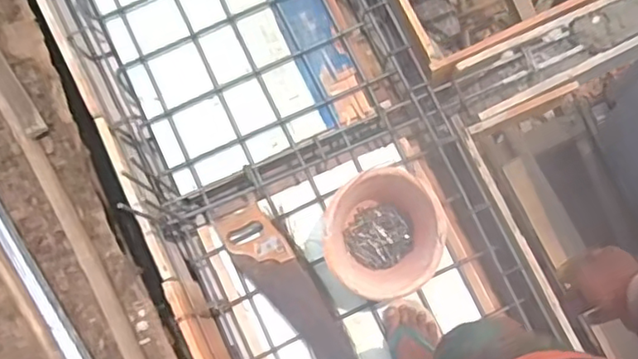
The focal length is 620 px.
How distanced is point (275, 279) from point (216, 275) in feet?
0.542

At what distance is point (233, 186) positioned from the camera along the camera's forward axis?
1.538m

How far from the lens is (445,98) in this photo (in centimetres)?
149.0

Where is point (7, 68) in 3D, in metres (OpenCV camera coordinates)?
(-0.910, -0.326, 2.010)

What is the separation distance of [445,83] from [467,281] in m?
0.478

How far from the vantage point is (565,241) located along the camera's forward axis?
256.6 cm

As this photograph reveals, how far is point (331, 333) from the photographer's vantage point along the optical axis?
1357 mm

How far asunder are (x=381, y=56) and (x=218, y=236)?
0.614 meters

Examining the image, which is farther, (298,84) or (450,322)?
(298,84)

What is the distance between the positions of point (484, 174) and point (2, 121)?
1.509 meters

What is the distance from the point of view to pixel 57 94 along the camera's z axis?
203.1cm

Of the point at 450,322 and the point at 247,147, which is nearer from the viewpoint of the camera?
the point at 450,322

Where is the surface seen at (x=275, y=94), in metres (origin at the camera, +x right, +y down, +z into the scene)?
(-0.095, -0.205, 1.548)

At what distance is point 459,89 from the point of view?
147.7cm

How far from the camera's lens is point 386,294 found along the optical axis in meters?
1.241

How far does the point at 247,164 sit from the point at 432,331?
579mm

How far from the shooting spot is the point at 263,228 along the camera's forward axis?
143.0 centimetres

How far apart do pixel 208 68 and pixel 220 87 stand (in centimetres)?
5.8

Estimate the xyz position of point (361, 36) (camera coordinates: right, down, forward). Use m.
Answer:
(0.119, -0.370, 1.630)

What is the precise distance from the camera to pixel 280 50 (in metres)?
1.572
